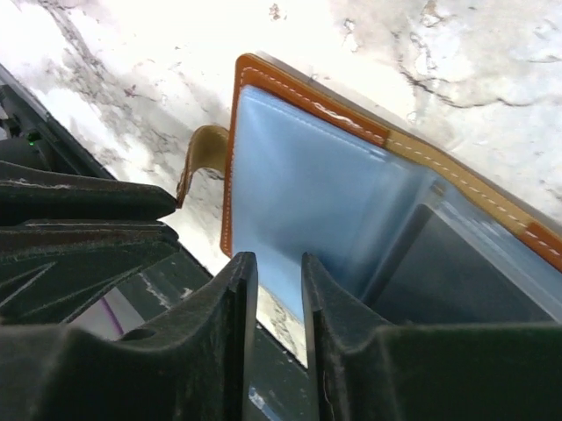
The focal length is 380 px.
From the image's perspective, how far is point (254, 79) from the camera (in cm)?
13.2

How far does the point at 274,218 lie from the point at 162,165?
0.312ft

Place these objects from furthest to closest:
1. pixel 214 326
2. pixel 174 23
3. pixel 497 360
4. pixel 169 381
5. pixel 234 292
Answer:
pixel 174 23 > pixel 234 292 > pixel 214 326 > pixel 169 381 > pixel 497 360

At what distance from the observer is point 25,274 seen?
0.382 feet

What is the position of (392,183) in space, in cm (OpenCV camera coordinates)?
(3.2, -0.8, 10.9)

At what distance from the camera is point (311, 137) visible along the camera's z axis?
12.0 centimetres

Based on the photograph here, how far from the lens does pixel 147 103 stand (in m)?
0.20

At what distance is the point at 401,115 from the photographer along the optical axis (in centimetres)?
10.7

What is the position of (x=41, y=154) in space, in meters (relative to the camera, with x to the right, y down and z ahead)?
(-0.194, -0.045, 0.312)

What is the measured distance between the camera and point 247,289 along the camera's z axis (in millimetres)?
125

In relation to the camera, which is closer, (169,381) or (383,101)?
(169,381)

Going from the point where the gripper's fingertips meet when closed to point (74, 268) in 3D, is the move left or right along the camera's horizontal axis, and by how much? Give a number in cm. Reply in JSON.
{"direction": "left", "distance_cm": 6.4}

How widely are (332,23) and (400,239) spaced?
67mm

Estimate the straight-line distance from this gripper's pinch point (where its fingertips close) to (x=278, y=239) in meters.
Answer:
0.009

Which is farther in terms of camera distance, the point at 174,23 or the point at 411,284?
the point at 174,23

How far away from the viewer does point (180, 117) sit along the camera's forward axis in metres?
0.18

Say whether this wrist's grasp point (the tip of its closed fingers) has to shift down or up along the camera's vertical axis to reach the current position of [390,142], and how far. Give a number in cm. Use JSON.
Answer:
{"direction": "up", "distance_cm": 3.9}

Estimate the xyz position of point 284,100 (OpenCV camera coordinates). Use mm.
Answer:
(1, -36, 126)

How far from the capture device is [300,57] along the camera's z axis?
124 mm

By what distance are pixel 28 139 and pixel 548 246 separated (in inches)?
14.04

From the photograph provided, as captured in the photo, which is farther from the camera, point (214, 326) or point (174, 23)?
point (174, 23)

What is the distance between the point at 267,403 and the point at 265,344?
0.172 ft

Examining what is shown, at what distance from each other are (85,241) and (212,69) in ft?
0.28

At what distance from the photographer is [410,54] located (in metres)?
0.10

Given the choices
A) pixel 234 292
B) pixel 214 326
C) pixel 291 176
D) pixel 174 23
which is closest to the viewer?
pixel 214 326

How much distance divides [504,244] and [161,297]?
248mm

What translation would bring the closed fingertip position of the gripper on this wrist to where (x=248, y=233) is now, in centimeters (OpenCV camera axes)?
(-1.3, -1.0, 1.6)
